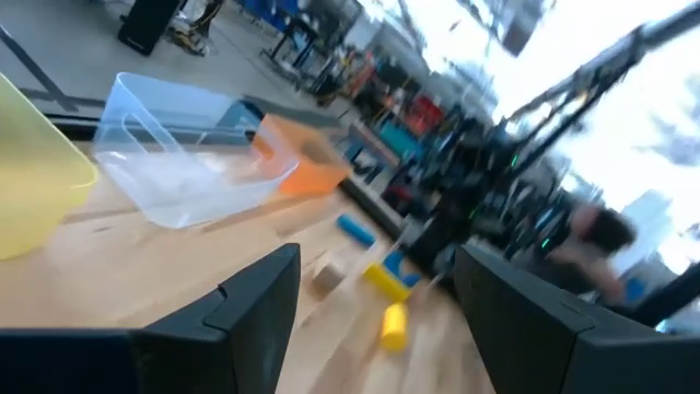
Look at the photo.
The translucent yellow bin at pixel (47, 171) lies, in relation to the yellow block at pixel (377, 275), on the left side of it in the image.
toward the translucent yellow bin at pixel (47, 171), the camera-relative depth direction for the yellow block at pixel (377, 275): closer
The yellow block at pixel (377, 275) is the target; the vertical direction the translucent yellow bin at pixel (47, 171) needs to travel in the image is down.
